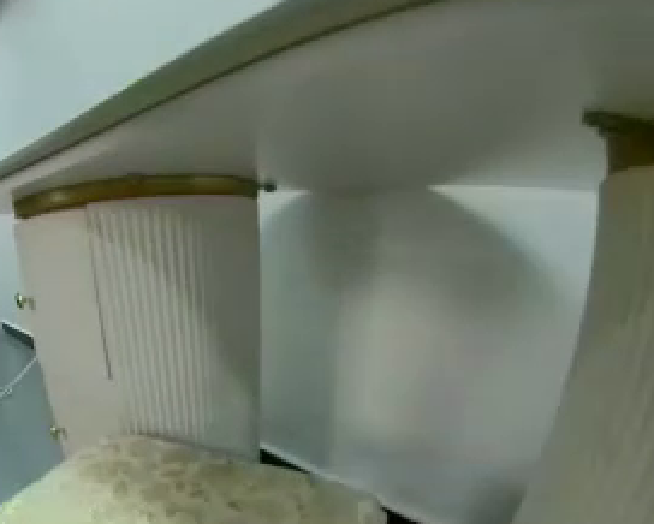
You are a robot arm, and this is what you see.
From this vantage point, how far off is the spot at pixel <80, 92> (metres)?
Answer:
Looks like 1.162m.
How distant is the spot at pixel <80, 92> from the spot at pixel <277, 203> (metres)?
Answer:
About 1.000m apart.
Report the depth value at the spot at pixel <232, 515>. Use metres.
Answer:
Somewhere near 0.250m.
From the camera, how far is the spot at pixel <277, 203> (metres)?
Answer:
The depth is 0.810m.
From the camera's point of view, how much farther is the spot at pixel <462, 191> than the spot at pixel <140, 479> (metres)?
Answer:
About 0.365m.
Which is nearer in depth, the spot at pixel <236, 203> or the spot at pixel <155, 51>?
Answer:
The closer one is the spot at pixel <236, 203>.
